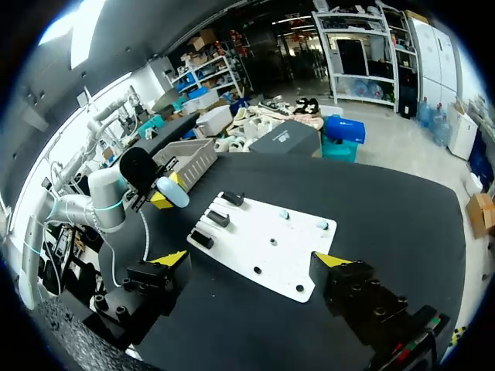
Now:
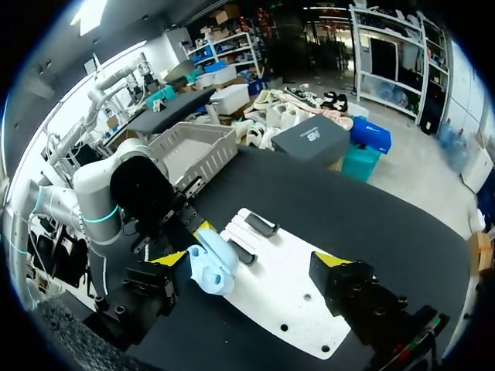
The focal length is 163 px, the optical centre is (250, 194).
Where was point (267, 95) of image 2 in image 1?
[244, 112]
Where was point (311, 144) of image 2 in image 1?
[282, 144]
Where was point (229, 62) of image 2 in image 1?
[211, 86]
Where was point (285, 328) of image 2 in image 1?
[258, 270]
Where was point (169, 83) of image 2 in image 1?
[157, 113]
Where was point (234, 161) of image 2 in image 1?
[215, 164]
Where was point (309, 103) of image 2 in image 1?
[282, 112]
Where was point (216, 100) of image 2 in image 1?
[201, 123]
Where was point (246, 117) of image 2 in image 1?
[229, 134]
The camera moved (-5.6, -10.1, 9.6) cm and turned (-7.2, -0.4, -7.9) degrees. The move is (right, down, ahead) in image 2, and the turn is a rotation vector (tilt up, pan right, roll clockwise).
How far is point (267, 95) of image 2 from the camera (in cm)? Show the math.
Match in image 1: (244, 112)
Lens distortion: too large to triangulate
Depth by eye ≈ 92.9 cm
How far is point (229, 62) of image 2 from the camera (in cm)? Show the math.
Match in image 1: (211, 86)
Lens distortion: too large to triangulate
Depth by eye ≈ 276.8 cm
